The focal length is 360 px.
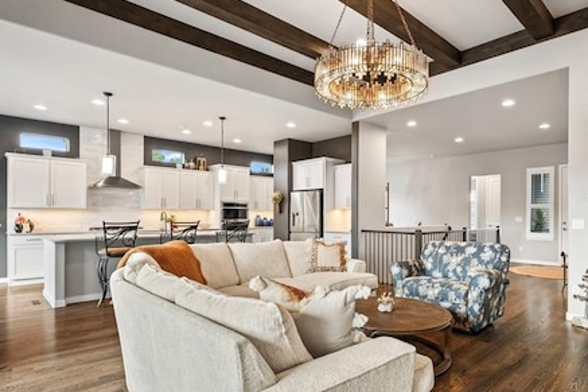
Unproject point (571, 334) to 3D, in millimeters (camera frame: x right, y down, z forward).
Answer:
(2857, 1429, 3332)

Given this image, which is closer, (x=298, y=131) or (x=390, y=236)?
(x=390, y=236)

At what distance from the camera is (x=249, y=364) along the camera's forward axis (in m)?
1.24

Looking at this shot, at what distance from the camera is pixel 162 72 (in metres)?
4.59

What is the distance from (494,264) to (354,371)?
3.05 meters

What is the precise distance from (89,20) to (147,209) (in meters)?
4.91

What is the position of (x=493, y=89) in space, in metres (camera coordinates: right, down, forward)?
(2.71, -1.44, 4.70)

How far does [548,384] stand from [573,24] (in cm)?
387

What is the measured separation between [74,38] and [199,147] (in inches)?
210

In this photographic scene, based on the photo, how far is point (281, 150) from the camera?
832cm

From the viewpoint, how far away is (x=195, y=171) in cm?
876

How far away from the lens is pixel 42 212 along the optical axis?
7.28 metres

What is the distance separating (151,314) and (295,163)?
6436 millimetres

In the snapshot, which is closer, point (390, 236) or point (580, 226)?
point (580, 226)

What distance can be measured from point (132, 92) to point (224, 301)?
15.4ft

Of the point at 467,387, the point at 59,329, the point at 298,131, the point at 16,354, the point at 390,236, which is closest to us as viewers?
the point at 467,387

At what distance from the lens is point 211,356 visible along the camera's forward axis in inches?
53.3

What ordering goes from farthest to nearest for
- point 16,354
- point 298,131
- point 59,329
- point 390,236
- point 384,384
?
point 298,131
point 390,236
point 59,329
point 16,354
point 384,384

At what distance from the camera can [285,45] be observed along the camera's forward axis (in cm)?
455

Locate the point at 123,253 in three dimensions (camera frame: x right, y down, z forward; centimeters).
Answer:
(-220, 78, 497)

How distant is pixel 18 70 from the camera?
4.84 metres

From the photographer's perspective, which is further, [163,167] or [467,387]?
[163,167]

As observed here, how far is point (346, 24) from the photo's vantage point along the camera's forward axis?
4253 mm
